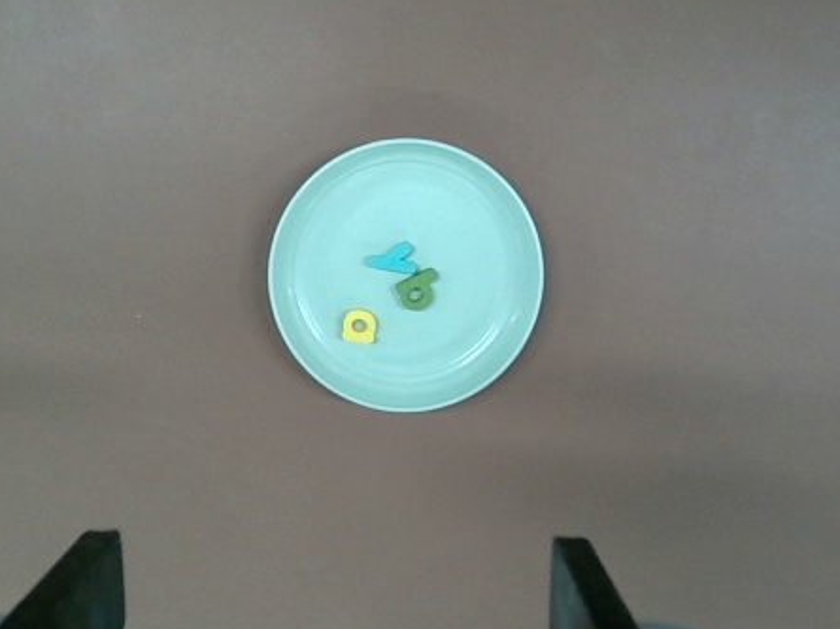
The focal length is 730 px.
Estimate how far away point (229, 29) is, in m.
0.53
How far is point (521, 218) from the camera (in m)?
0.52
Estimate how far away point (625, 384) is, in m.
0.56
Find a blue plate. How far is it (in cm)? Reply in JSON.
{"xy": [393, 206], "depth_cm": 53.6}
